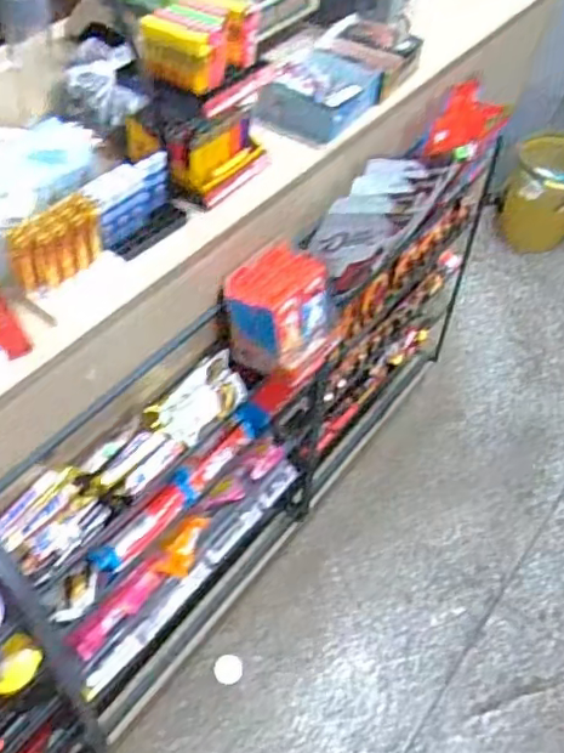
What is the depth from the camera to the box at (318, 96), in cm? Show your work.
Opposite edges: (273, 78), (363, 114)
True size parallel to the image plane ≈ 14.9 cm
Size in the image = √((363 − 273)² + (114 − 78)²) = 97 px
Focal length ≈ 690 px
Distance from the camera = focal length × true size / size in the image = 690 × 14.9 / 97 = 106.0 cm
